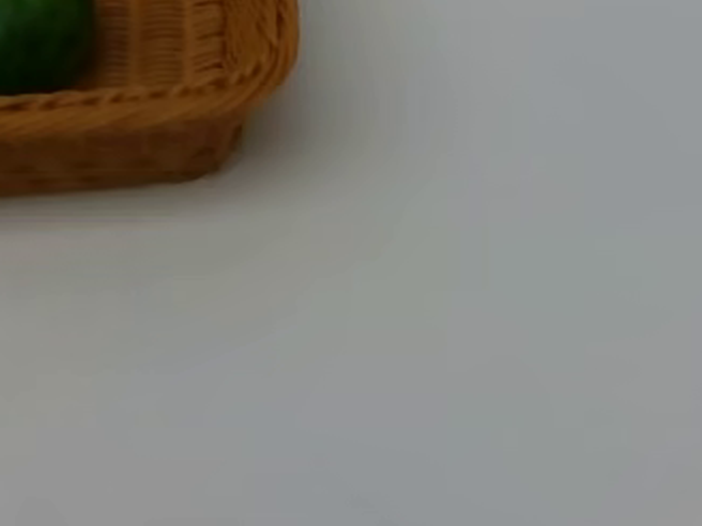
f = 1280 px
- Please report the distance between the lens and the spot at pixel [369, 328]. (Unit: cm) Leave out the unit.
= 49.0
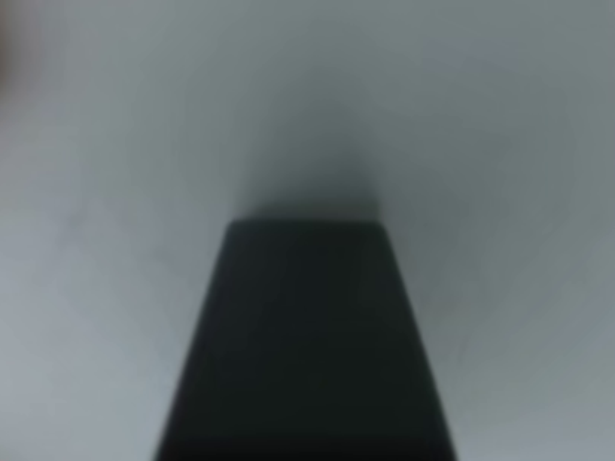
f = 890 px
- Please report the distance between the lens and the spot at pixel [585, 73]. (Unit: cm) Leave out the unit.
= 18.3
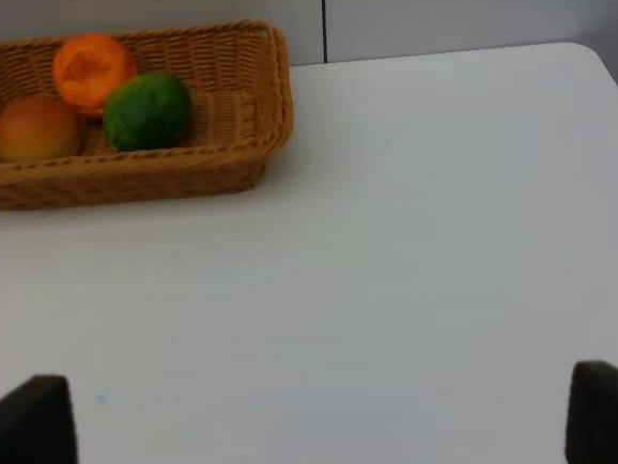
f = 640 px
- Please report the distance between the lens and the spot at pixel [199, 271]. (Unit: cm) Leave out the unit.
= 49.2
